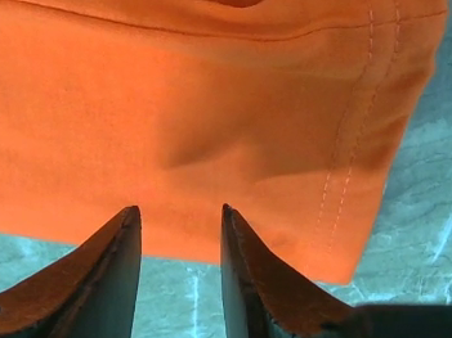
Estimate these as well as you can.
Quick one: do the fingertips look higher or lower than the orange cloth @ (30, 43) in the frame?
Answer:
lower
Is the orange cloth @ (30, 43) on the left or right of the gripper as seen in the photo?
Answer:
left
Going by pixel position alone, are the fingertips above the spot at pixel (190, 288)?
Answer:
yes
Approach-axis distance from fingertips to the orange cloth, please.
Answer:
approx. 39 mm
